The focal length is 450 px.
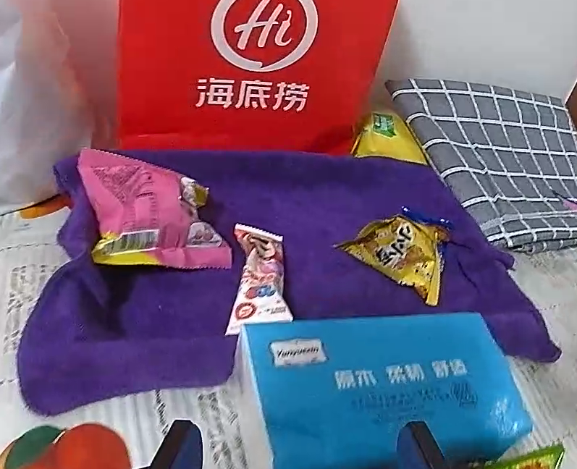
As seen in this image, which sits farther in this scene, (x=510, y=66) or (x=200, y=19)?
(x=510, y=66)

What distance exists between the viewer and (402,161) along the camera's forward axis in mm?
449

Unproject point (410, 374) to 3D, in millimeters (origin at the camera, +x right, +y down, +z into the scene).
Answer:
(62, 70, 212)

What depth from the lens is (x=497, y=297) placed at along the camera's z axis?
331mm

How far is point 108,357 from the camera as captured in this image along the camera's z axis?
21.6 centimetres

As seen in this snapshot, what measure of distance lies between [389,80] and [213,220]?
28.1 centimetres

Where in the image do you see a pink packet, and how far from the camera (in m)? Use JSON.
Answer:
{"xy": [145, 213], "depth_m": 0.278}

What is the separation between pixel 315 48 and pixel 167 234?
0.651ft

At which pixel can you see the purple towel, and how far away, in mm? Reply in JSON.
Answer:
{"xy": [177, 322], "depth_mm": 278}

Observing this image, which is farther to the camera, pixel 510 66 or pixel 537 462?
pixel 510 66

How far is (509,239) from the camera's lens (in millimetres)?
401

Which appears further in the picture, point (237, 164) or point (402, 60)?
point (402, 60)

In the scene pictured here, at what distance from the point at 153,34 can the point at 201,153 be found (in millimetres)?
116

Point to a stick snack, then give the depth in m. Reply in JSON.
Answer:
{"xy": [260, 279], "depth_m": 0.287}

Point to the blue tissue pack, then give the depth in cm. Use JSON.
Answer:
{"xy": [380, 387], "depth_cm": 20.2}

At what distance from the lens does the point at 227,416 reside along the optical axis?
0.237 m

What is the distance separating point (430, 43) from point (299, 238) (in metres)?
0.331

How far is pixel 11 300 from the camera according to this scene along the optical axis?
0.266 meters

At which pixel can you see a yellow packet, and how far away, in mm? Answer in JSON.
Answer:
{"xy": [398, 250], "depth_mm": 325}

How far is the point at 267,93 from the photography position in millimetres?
373

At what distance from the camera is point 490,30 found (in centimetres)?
51.1

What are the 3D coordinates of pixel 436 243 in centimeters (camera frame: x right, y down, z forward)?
(12.8, 0.5, 37.4)
